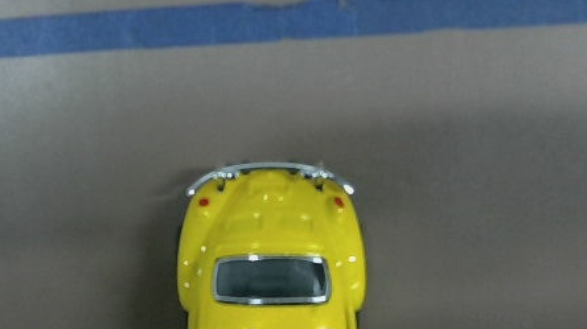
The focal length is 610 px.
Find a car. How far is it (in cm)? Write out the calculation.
Position in the image: (273, 293)
Edge pixels: (188, 326), (356, 326)
Size in pixels = 356 - 188 = 168 px
Real size ~ 3.9 cm
Depth = focal length * real size / size in pixels = 610 * 3.9 / 168 = 14.2 cm
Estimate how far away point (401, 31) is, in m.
0.159
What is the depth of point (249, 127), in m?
0.166
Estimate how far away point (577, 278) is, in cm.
16.7
